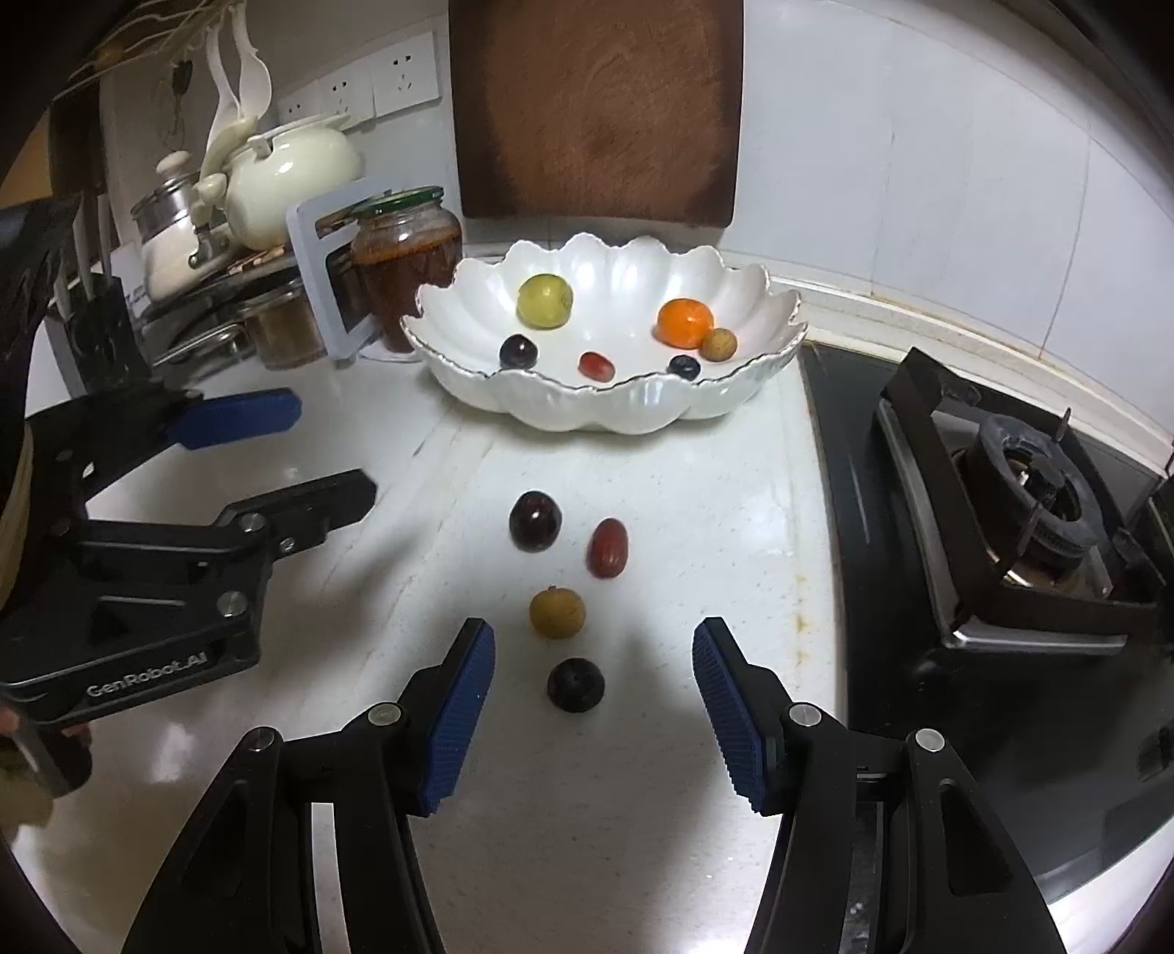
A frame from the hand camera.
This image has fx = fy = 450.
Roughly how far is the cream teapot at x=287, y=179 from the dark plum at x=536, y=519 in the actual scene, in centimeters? About 40.8cm
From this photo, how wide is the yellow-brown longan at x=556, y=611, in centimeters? About 2.4cm
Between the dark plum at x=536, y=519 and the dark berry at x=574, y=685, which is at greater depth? The dark plum
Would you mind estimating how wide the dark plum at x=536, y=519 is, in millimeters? About 25mm
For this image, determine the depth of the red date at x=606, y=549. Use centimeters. About 20.4cm
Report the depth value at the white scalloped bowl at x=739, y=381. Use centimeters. About 22.0cm
